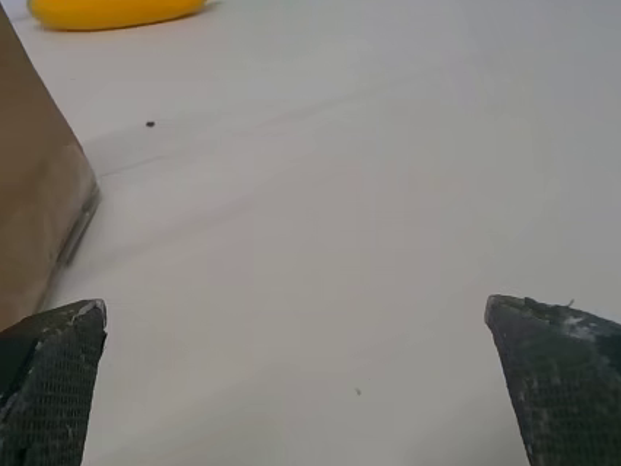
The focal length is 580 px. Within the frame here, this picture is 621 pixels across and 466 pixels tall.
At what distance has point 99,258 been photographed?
0.197m

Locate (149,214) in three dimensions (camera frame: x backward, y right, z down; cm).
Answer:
(-22.2, -6.3, -0.7)

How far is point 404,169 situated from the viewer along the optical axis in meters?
0.241

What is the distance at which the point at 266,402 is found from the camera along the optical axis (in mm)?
138

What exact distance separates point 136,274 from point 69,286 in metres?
0.022

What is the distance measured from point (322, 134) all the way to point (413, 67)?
4.08 inches

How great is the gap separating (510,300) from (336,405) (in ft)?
0.177

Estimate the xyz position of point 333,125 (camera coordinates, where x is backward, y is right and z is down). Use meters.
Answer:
(-0.283, 0.010, -0.051)

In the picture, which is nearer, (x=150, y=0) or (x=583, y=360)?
(x=583, y=360)

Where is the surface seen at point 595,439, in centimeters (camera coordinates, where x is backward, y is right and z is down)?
(-7.5, 3.6, 2.6)

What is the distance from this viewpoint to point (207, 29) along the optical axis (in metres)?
0.464

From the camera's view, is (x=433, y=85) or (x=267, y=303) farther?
(x=433, y=85)

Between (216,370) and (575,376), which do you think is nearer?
(575,376)

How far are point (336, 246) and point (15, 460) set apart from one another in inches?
5.60

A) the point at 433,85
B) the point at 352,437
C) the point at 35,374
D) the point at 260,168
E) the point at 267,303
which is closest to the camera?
the point at 35,374

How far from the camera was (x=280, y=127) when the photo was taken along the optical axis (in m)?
0.287

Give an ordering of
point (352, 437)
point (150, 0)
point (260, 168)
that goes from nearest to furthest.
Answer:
1. point (352, 437)
2. point (260, 168)
3. point (150, 0)

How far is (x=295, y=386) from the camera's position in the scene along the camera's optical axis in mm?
143

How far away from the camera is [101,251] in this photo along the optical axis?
7.91 inches

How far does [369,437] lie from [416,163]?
0.460 feet

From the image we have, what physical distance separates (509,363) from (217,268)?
111 mm

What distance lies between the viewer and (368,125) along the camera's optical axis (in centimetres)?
28.2

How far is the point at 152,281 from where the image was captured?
0.604 feet
